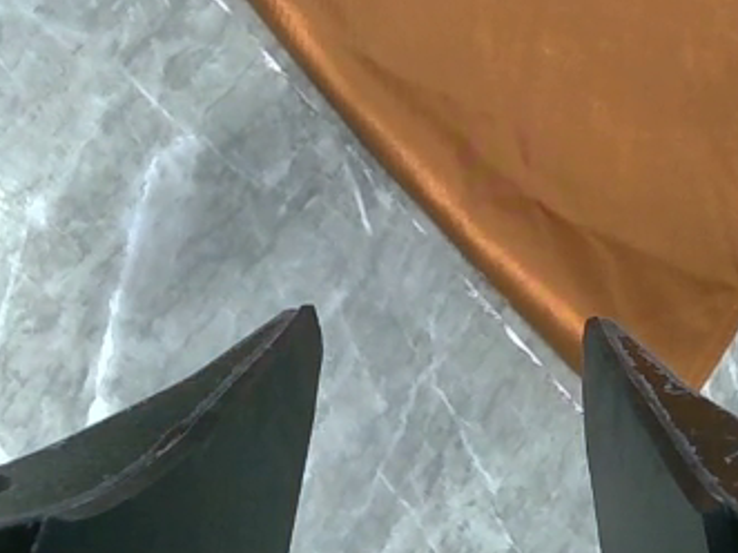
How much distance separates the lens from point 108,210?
10.57 inches

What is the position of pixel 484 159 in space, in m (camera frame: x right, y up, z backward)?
(0.040, 0.040, -0.297)

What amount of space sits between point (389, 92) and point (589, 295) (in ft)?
0.339

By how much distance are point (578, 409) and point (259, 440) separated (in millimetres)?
224

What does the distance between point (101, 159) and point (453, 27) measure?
12.1 centimetres

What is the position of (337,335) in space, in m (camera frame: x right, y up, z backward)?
(-0.009, -0.019, -0.291)

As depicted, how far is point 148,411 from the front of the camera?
4.05 inches

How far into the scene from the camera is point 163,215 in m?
0.273

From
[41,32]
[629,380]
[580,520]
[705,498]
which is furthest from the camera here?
[580,520]

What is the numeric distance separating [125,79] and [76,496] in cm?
21.1

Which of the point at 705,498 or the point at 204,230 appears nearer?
the point at 705,498

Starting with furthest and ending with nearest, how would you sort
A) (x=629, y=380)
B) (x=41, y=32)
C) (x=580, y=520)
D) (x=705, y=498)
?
(x=580, y=520) → (x=41, y=32) → (x=629, y=380) → (x=705, y=498)

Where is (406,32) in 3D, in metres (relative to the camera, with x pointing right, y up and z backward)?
(0.013, 0.081, -0.288)

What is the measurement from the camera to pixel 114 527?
2.92 inches

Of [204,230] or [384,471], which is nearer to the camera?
[204,230]

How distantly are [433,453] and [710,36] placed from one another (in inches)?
7.57

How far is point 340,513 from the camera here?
0.966ft

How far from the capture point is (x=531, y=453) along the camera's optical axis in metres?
0.314

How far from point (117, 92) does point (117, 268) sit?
0.171ft

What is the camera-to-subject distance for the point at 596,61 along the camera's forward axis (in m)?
0.311

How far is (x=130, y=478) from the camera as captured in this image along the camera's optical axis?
0.083 m

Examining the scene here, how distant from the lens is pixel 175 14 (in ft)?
0.889

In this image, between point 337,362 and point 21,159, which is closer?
point 21,159
